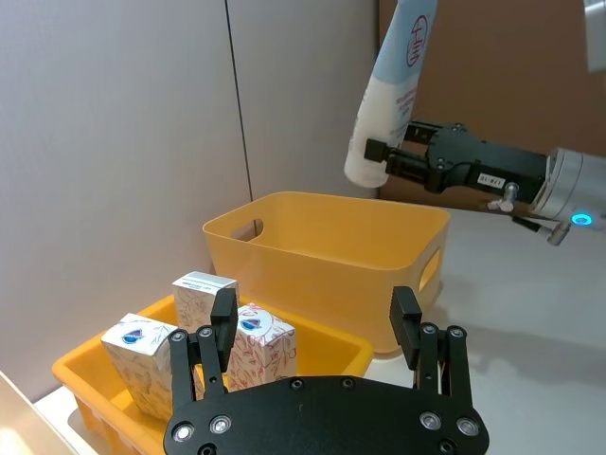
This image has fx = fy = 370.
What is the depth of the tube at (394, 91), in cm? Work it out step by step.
True span ≈ 4.3 cm
Edges: (368, 82), (414, 98)
Span in pixels = √((414 − 368)² + (98 − 82)²) = 49 px
Depth = focal length × true span / span in pixels = 370 × 4.3 / 49 = 32.5 cm
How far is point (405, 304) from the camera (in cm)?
16.7
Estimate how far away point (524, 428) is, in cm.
32.6
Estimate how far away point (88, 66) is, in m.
0.379
